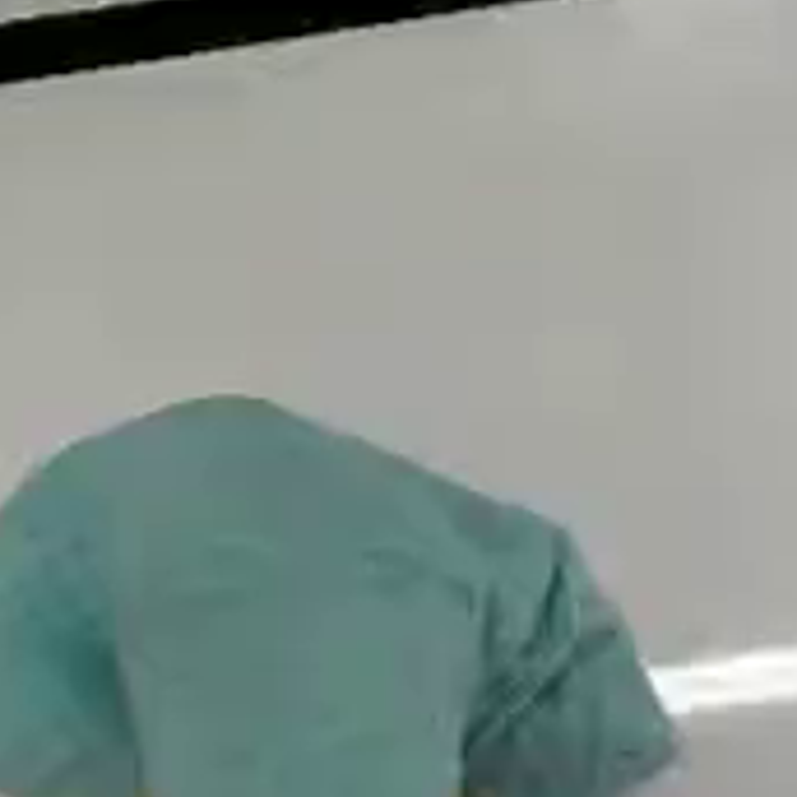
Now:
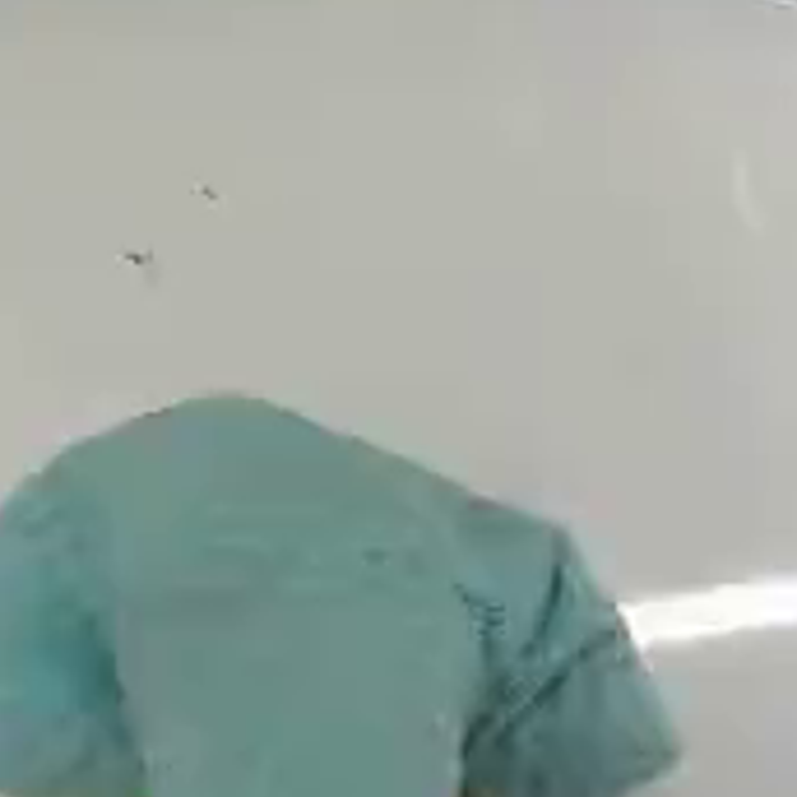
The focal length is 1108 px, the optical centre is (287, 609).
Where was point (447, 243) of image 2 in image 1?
[571, 492]
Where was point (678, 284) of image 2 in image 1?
out of view
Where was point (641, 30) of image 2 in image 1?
[778, 235]
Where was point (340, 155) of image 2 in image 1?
[447, 378]
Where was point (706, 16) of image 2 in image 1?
out of view
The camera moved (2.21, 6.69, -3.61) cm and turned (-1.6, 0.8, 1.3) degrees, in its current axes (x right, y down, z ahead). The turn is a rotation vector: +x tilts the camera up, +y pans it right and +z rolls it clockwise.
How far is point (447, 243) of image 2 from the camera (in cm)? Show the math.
Match in image 1: (571, 492)
Lens distortion: small
With the camera's turn undone = (571, 492) rotated by (1.6, -0.8, -1.3) degrees = (552, 455)
Parallax in y = 455 - 243 = 212 px
Pixels from centre = 455 - 609 = -154 px
Depth = (focal length * move down - pixels from centre * move ahead) / parallax = (1108 * 6.69 - (-154) * (-3.61)) / 212 = (7412.52 - 555.94) / 212 = 6856.58 / 212 = 32.3 cm
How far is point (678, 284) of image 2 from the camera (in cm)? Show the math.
Match in image 1: out of view, so can't triangulate
Depth by eye ≈ 31.2 cm
